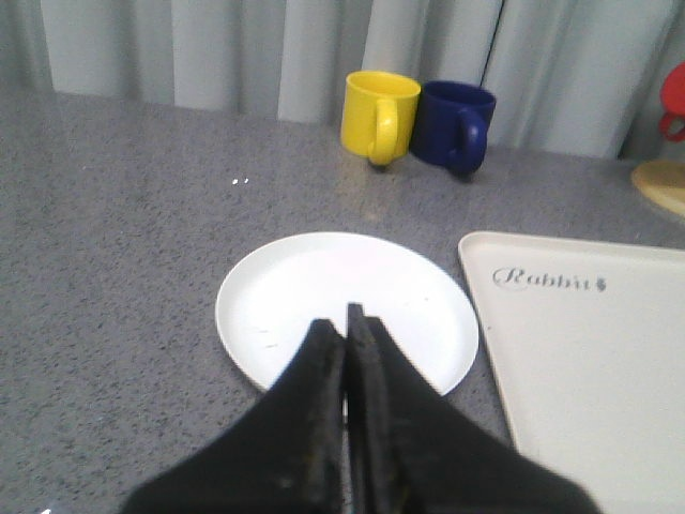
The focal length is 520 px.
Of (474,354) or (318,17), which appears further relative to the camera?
(318,17)

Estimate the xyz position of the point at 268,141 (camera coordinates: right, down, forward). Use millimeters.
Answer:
(-90, -109, 630)

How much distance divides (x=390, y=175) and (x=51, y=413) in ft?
1.31

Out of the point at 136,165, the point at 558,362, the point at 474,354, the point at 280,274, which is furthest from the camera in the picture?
the point at 136,165

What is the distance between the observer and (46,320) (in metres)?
0.36

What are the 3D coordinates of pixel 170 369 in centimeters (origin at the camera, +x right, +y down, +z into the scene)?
(-11.0, 8.7, 33.7)

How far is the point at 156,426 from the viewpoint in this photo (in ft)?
0.99

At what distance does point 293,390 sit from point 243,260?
32.6 centimetres

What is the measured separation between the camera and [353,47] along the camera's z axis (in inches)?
26.51

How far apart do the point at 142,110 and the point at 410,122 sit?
0.34 m

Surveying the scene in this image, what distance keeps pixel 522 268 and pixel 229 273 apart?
25.5 centimetres

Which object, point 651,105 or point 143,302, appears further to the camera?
point 651,105

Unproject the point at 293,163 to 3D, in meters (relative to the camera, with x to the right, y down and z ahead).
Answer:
(-0.056, -0.079, 0.590)

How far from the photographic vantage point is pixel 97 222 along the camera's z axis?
45.7 centimetres

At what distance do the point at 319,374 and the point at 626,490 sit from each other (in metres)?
0.29

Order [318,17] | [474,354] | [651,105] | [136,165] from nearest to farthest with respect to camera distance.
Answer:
1. [474,354]
2. [136,165]
3. [318,17]
4. [651,105]

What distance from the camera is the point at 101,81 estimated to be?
2.230 ft

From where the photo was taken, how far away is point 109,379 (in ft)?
1.07

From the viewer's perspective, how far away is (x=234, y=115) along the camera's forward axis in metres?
0.68

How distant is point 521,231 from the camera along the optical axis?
0.52m

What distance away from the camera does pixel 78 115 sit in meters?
0.63

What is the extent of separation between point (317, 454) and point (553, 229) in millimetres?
510
